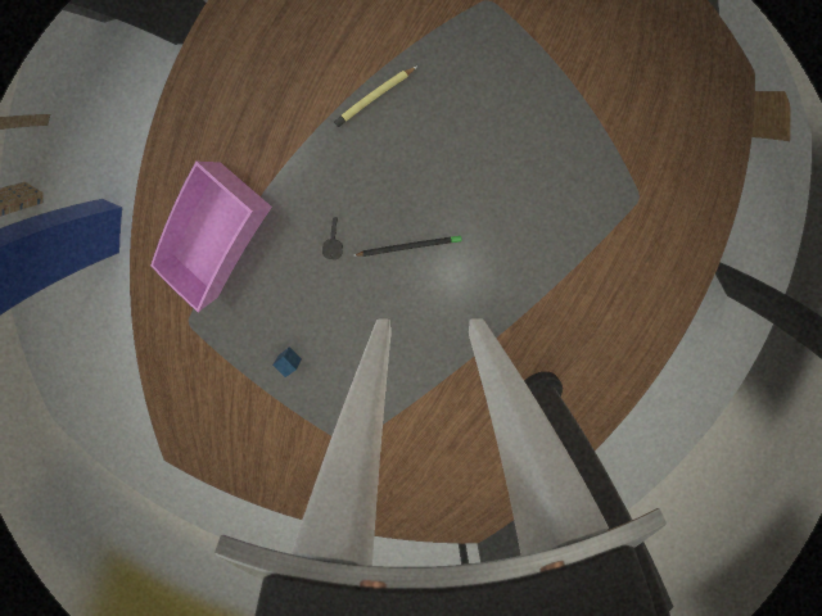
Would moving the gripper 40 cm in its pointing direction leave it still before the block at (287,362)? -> nope
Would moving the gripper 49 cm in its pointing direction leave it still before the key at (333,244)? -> nope
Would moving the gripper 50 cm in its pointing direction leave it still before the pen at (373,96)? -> nope
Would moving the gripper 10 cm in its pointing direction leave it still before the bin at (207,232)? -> yep
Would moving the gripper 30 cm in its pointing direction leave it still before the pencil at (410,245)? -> nope
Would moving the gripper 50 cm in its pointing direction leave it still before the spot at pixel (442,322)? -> nope
